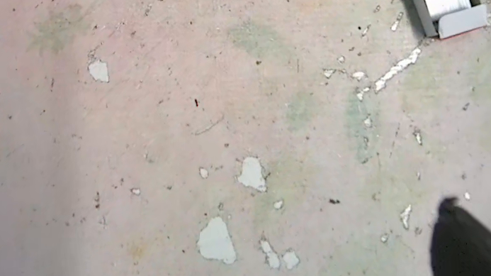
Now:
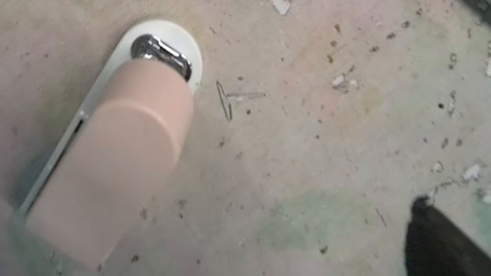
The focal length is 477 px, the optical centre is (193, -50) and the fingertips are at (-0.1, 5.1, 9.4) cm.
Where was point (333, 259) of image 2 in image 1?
[260, 71]
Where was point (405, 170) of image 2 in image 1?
[323, 49]
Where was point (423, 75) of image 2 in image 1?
[358, 6]
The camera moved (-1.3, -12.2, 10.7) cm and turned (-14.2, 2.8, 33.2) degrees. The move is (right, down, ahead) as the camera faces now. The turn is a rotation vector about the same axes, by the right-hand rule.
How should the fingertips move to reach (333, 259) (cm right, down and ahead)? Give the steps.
In image 1: (260, 71)
Lens distortion: small
Without the rotation = (260, 71) rotated by (14.2, -2.8, -33.2) degrees = (257, -92)
Parallax in y = -92 - 259 = -351 px
Pixels from centre = -92 - (-50) = -42 px
Depth = (focal length * move down - pixels from centre * move ahead) / parallax = (477 * (-12.2) - (-42) * 10.7) / (-351) = (-5819.4 - (-449.4)) / (-351) = -5370 / (-351) = 15.3 cm
Right of the camera ≈ 4.5 cm
Down from the camera ≈ 9.2 cm
From the fingertips = (right, down, depth) - fingertips = (4.5, 9.2, 15.3) - (-0.1, 5.1, 9.4) = (4.6, 4.1, 5.9) cm
Is that point where the fingertips would close? no
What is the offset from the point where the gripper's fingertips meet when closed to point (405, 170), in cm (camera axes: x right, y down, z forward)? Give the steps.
In image 1: (323, 49)
Lens distortion: small
Without the rotation = (323, 49) rotated by (14.2, -2.8, -33.2) degrees = (298, -144)
Parallax in y = -144 - 170 = -314 px
Pixels from centre = -144 - (-50) = -94 px
Depth = (focal length * move down - pixels from centre * move ahead) / parallax = (477 * (-12.2) - (-94) * 10.7) / (-314) = (-5819.4 - (-1005.8)) / (-314) = -4813.6 / (-314) = 15.3 cm
Right of the camera ≈ 6.8 cm
Down from the camera ≈ 6.5 cm
From the fingertips = (right, down, depth) - fingertips = (6.8, 6.5, 15.3) - (-0.1, 5.1, 9.4) = (6.9, 1.4, 5.9) cm
Is that point where the fingertips would close? no
